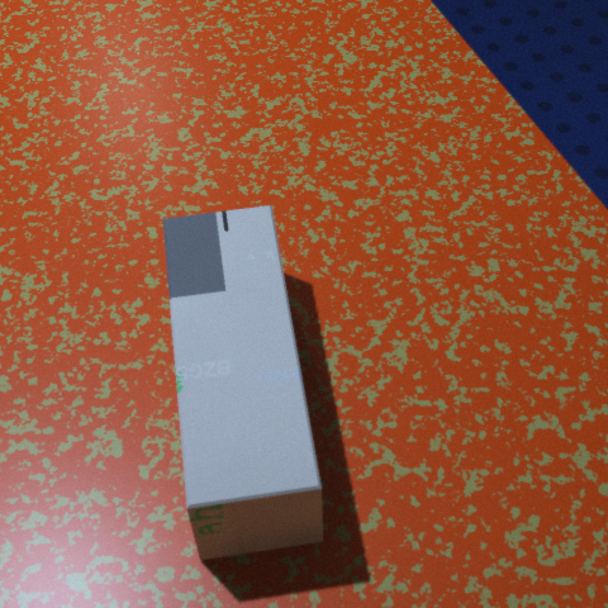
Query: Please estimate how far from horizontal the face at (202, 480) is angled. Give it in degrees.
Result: 0 degrees
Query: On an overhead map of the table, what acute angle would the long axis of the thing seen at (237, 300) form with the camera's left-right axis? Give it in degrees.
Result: 82 degrees
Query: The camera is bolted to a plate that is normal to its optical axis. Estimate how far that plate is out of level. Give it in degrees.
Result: 38 degrees
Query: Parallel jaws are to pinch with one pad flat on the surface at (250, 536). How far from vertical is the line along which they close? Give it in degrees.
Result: 90 degrees
